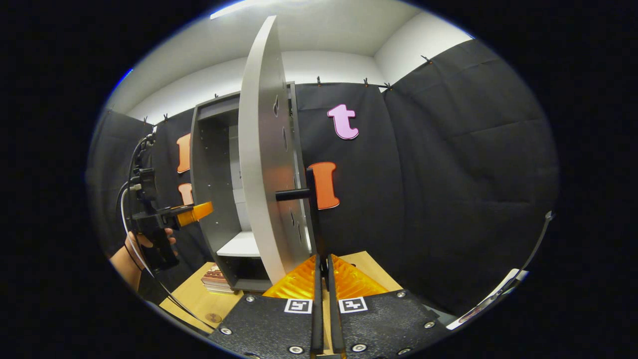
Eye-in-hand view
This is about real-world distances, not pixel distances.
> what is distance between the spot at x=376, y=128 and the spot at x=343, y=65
approx 0.679 meters
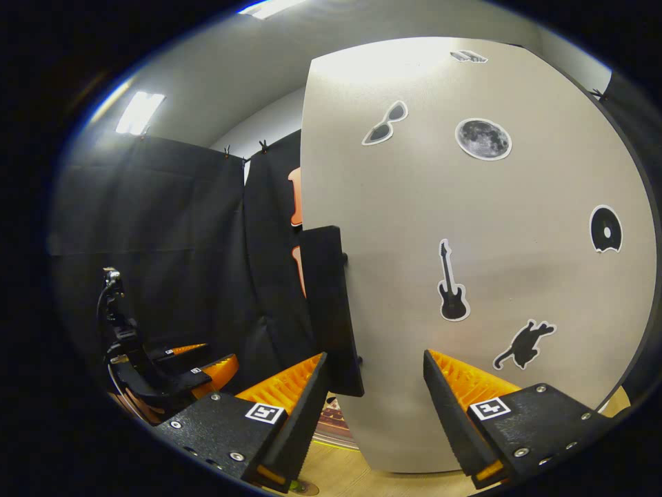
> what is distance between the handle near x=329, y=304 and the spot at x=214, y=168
approx 0.913 meters
